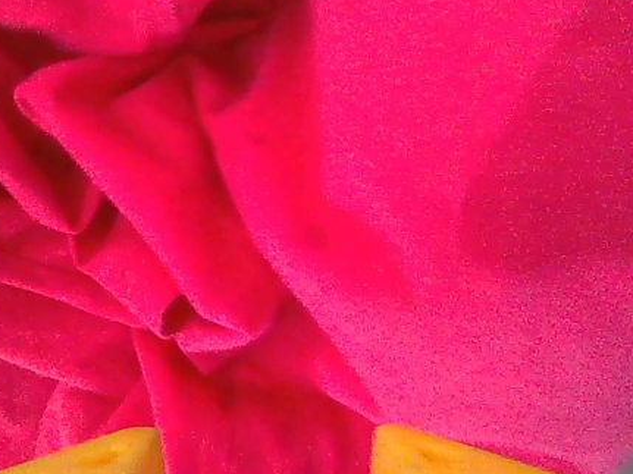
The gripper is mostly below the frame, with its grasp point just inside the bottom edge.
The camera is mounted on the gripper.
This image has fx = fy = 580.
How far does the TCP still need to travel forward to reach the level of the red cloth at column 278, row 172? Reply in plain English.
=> About 5.9 centimeters, forward only.
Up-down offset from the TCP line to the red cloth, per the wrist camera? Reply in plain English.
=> Just 2.7 centimeters up.
